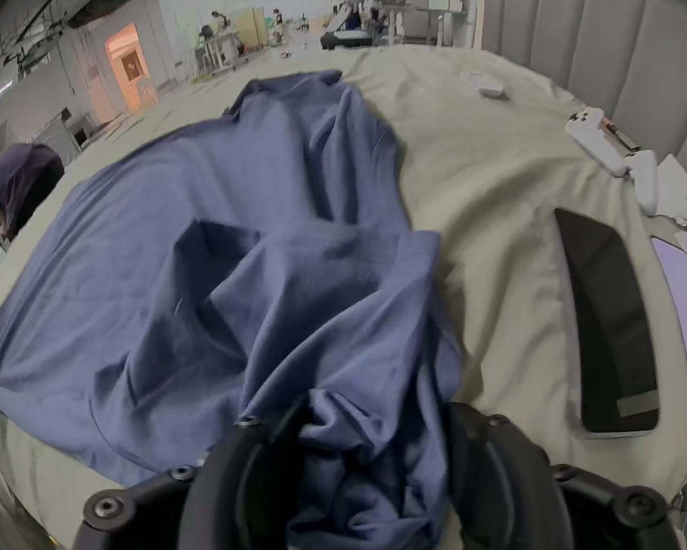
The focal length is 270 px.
Q1. I wonder if the point at [430, 195] is further away from the camera than the point at [367, 249]. True or false?
A1. True

Q2. Verify: the point at [323, 489] has smaller depth from the camera than the point at [544, 321]. True or false?
A2. True

Q3. Estimate the distance from the camera to the point at [506, 365].
A3. 4.3 inches

Q4. depth check: the point at [256, 188] vs the point at [424, 511], which is farther
A4. The point at [256, 188]

Q5. Taking depth into account, what's the distance between the point at [256, 188] and the point at [367, 249]?
A5. 4.9 inches

